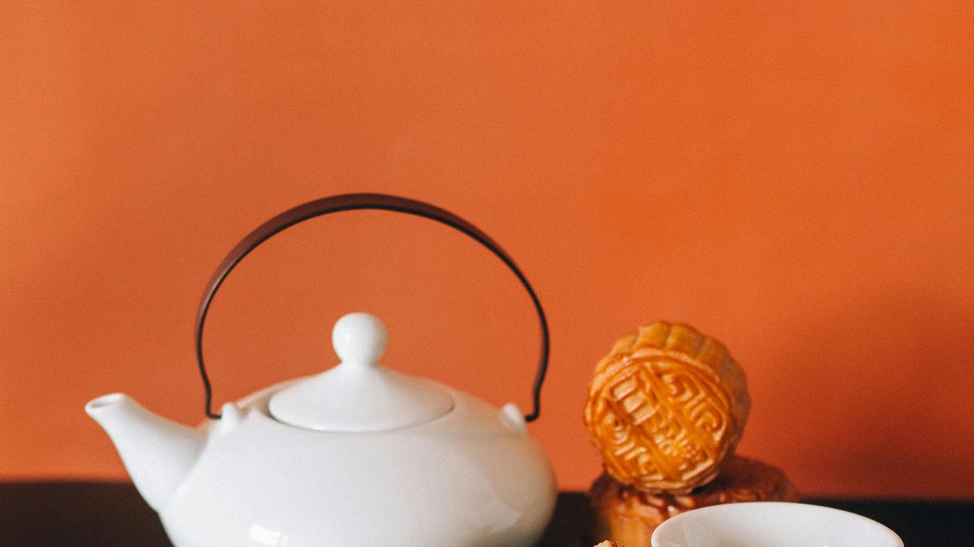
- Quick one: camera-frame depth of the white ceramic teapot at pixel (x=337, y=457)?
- 90 centimeters.
